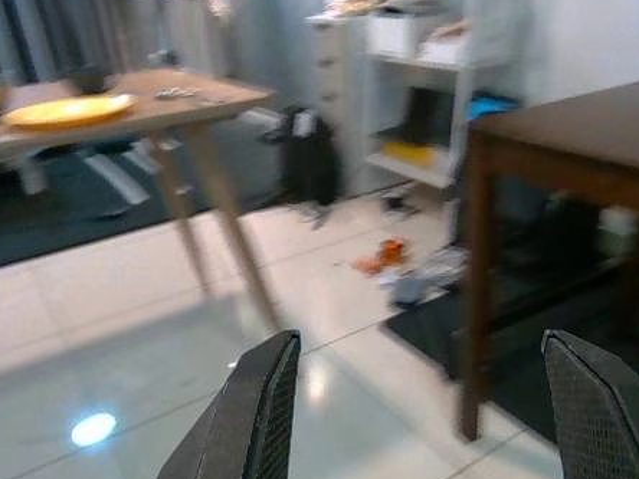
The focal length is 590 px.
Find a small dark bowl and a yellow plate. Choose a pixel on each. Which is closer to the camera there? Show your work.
Small dark bowl: pixel (89, 79), depth ≈ 112.0 cm
Yellow plate: pixel (84, 111), depth ≈ 95.1 cm
Compare the depths: 95.1 < 112.0
Answer: yellow plate
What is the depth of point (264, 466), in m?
0.079
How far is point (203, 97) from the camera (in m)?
1.062
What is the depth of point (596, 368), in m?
0.092
